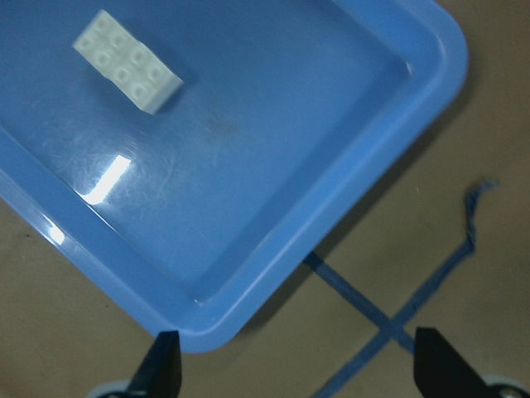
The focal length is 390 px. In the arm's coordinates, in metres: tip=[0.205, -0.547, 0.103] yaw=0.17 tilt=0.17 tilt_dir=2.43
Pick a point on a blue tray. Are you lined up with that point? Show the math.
Blue tray: at (190, 206)
Going straight down, the gripper lands at: (301, 285)
Offset right in the picture ≈ -0.077 m
Offset up in the picture ≈ 0.056 m
Picture right, in the arm's axes = (cos(yaw), sin(yaw)) = (cos(0.17), sin(0.17)) = (0.986, 0.169)
Picture up, in the arm's axes = (-sin(yaw), cos(yaw)) = (-0.169, 0.986)
Move = offset right × picture right + offset up × picture up = -0.077 × (0.986, 0.169) + 0.056 × (-0.169, 0.986) = (-0.085, 0.042) m
Target = tip + move = (0.205, -0.547) + (-0.085, 0.042) = (0.120, -0.505) m
Length of the move = √((-0.085)² + 0.042²) = 0.095 m
Lined up (within 0.02 m)? 0.095 ≥ 0.02, so no
